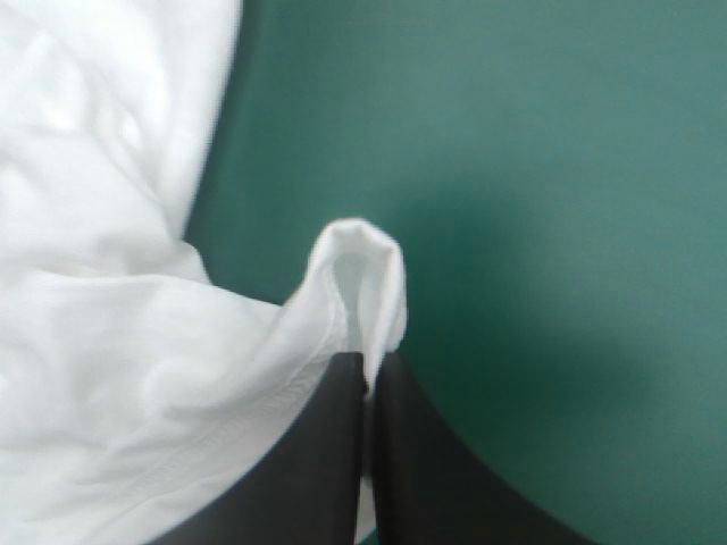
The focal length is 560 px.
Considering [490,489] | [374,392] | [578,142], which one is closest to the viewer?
[490,489]

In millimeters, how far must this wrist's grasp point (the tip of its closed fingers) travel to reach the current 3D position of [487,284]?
45

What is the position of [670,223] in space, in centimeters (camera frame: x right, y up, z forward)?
(7.4, 0.6, 13.6)

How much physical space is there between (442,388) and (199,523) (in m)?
0.096

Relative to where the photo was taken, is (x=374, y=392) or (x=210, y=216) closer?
(x=374, y=392)

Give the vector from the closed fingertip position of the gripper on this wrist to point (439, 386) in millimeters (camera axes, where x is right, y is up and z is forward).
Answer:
(19, -5, 27)

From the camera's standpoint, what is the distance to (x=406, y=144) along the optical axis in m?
0.146

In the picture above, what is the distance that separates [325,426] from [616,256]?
0.089m

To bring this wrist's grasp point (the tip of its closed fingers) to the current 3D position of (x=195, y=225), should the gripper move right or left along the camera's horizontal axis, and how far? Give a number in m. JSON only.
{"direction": "left", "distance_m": 0.048}

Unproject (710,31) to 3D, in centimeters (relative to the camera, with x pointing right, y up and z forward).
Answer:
(8.0, 5.0, 13.0)

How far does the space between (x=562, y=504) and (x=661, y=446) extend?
29mm

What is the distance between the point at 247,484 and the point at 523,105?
0.109 metres

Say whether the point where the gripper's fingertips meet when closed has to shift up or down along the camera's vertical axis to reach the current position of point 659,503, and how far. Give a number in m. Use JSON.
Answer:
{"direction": "down", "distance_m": 0.032}

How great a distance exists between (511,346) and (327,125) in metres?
0.075

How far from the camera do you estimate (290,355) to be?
5.16 inches

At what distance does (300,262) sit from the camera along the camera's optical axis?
6.06 inches

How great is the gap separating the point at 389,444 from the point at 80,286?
0.303 feet

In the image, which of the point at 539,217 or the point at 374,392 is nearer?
the point at 374,392

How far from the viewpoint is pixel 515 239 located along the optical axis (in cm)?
14.3

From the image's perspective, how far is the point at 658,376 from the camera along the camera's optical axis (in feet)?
0.458

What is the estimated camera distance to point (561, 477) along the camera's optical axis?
0.146m

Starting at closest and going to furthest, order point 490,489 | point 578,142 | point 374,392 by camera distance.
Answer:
point 490,489 → point 374,392 → point 578,142

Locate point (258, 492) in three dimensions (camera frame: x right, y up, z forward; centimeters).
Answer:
(-1.3, -3.0, 7.0)

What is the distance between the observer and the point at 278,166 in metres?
0.153

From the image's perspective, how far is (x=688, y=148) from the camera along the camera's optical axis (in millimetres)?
134

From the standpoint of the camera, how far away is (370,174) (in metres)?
0.148

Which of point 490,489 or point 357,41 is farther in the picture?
point 357,41
